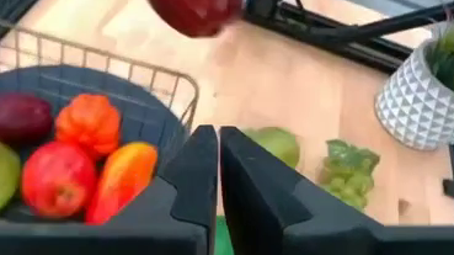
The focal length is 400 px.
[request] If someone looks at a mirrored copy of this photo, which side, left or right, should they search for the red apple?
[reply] right
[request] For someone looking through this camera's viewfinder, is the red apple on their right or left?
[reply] left
